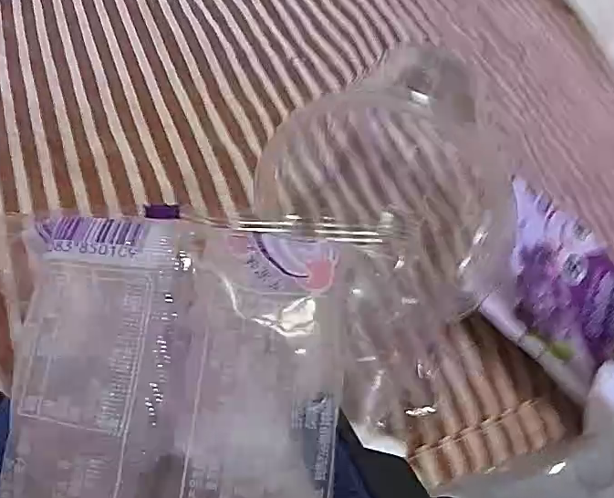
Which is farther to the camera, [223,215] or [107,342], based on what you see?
[223,215]

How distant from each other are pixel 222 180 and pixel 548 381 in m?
0.14

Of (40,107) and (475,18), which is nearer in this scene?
(40,107)

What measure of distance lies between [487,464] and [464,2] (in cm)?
26.4

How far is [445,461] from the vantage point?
0.550ft

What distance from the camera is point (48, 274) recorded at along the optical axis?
11.4cm

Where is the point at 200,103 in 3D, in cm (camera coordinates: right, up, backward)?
(-3.9, 5.6, -20.9)

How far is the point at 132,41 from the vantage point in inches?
8.52

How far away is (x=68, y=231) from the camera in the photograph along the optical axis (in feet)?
0.39

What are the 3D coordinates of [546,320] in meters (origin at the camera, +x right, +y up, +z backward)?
(0.088, -0.024, -0.189)

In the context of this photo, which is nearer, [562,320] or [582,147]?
[562,320]

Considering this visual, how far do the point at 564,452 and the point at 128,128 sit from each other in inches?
6.83

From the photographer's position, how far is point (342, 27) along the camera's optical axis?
26.1cm

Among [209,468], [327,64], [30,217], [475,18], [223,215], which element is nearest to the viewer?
[209,468]

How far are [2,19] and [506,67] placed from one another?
0.26 metres

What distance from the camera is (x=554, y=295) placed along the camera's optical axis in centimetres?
19.3

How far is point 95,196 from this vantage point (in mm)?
174

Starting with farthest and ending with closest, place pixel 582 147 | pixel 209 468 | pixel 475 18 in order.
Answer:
pixel 475 18 > pixel 582 147 > pixel 209 468

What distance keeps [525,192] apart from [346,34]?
113 millimetres

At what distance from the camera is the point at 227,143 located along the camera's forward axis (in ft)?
0.66

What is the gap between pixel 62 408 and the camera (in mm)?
104

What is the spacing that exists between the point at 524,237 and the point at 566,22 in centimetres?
23.8

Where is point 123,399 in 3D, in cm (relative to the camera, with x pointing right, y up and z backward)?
(-3.5, -3.0, -10.4)
